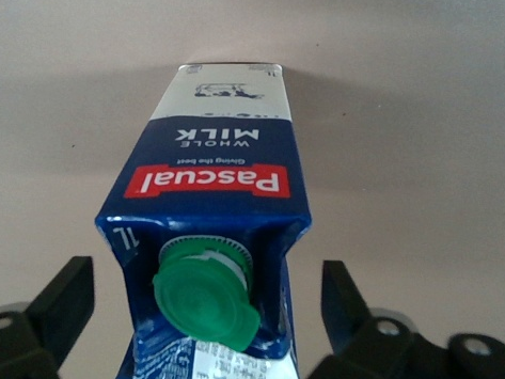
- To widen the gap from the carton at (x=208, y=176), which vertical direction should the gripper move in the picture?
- Down.
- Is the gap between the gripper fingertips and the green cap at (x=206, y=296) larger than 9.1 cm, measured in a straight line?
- No.
